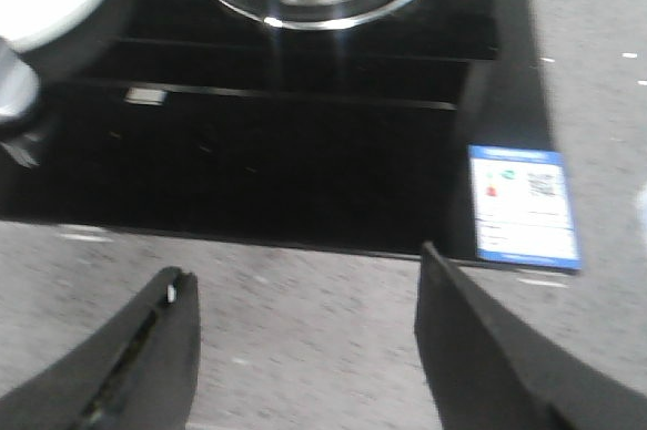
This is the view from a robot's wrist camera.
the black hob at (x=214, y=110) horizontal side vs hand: left
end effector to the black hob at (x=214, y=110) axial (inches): 8.5
